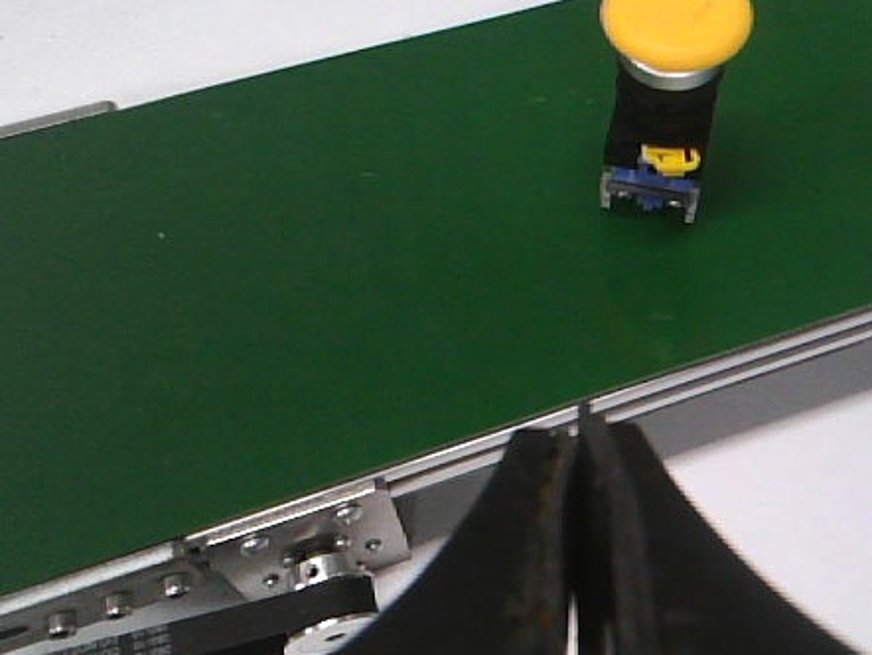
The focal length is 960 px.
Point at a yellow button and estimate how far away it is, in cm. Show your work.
Location: (675, 14)
Edge pixels: (600, 14), (752, 14)
Size in the image = 752 - 600 = 152 px
Real size ≈ 3.7 cm
Distance = focal length * real size / size in the image = 960 * 3.7 / 152 = 23.4 cm
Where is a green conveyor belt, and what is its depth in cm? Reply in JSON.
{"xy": [223, 300], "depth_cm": 28.7}
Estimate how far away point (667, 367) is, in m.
0.276
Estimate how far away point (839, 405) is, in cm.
34.3
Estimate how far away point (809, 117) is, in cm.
32.4
